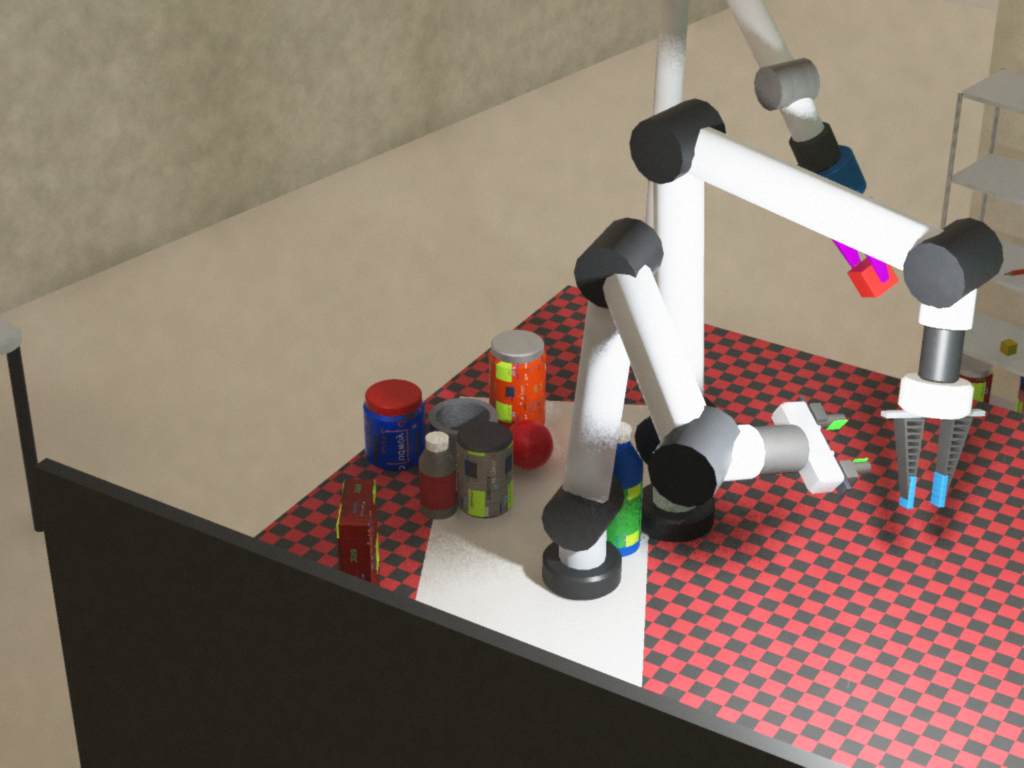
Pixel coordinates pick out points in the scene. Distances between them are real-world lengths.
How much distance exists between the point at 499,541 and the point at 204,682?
50.8 cm

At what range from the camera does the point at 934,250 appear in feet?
6.768

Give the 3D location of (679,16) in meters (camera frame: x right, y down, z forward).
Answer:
(0.234, -0.513, 2.612)

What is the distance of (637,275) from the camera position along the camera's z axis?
6.758 feet

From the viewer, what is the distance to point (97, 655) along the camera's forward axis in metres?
2.132

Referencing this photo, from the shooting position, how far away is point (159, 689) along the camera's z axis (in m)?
2.097

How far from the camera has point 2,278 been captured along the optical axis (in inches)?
180.99

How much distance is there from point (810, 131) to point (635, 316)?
1.363ft

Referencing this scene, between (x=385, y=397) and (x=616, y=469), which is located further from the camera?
(x=385, y=397)

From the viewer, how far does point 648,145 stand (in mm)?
2175

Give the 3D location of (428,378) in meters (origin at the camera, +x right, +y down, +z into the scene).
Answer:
(-0.195, -0.013, 4.366)

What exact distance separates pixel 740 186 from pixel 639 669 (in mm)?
576

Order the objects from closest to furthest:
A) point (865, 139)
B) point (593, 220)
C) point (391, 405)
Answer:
point (391, 405), point (593, 220), point (865, 139)

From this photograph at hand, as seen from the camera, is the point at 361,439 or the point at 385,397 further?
the point at 361,439

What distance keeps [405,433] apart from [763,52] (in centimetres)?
69.5

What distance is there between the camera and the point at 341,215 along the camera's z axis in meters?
5.110

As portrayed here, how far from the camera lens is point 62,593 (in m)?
2.113
